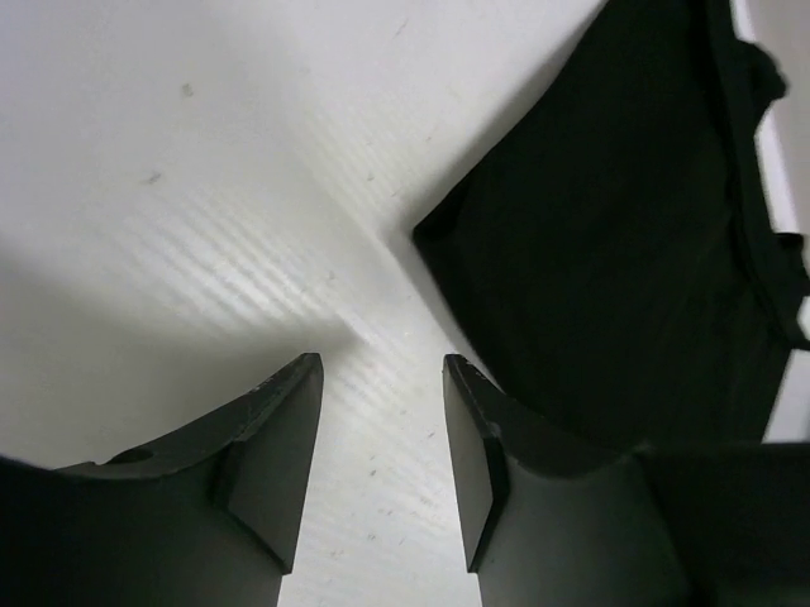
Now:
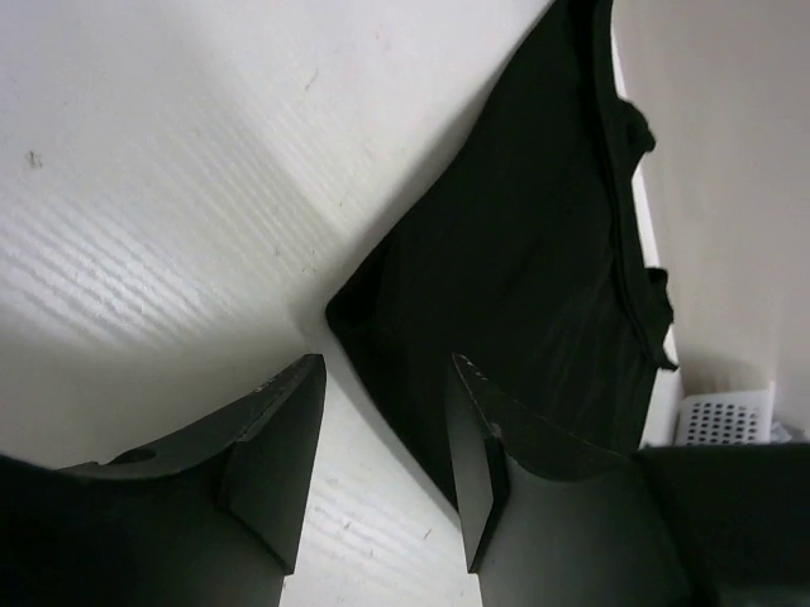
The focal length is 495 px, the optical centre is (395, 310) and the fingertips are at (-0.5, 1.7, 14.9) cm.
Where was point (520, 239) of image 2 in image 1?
[614, 186]
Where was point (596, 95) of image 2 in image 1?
[709, 37]
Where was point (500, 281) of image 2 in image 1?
[589, 226]
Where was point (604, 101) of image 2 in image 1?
[719, 44]
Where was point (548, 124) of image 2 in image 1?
[650, 69]
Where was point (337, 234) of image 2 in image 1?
[425, 166]
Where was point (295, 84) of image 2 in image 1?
[387, 30]
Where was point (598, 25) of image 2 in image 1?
out of view
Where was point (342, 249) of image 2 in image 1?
[429, 180]
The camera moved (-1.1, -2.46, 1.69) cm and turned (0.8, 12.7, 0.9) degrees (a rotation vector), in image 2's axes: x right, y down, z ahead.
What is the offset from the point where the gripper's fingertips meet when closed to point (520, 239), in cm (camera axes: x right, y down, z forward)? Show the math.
Match in image 1: (614, 186)
Lens distortion: small
With the camera's turn undone = (614, 186) rotated by (-0.8, -12.7, -0.9) degrees = (490, 199)
Parallax in y = 199 - 239 = -40 px
Pixels from centre = 199 - 310 = -111 px
Depth = (focal length * move down - pixels from centre * move ahead) / parallax = (495 * (-2.46) - (-111) * 1.69) / (-40) = (-1217.7 - (-187.59)) / (-40) = -1030.11 / (-40) = 25.8 cm
Right of the camera = (x - centre x) * depth / focal length = (520 - 395) * 25.8 / 495 = 6.5 cm
Down from the camera = (y - centre y) * depth / focal length = (239 - 310) * 25.8 / 495 = -3.7 cm
Offset = (right, down, depth) - fingertips = (6.5, -3.7, 25.8) - (-0.5, 1.7, 14.9) = (7.0, -5.4, 10.9) cm
Between the fingers? no
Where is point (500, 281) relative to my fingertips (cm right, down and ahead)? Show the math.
Match in image 1: (589, 226)
Lens distortion: small
With the camera's turn undone = (589, 226) rotated by (-0.8, -12.7, -0.9) degrees = (469, 236)
Parallax in y = 236 - 281 = -45 px
Pixels from centre = 236 - 310 = -74 px
Depth = (focal length * move down - pixels from centre * move ahead) / parallax = (495 * (-2.46) - (-74) * 1.69) / (-45) = (-1217.7 - (-125.06)) / (-45) = -1092.64 / (-45) = 24.3 cm
Right of the camera = (x - centre x) * depth / focal length = (500 - 395) * 24.3 / 495 = 5.2 cm
Down from the camera = (y - centre y) * depth / focal length = (281 - 310) * 24.3 / 495 = -1.4 cm
Offset = (right, down, depth) - fingertips = (5.2, -1.4, 24.3) - (-0.5, 1.7, 14.9) = (5.7, -3.1, 9.4) cm
Between the fingers? no
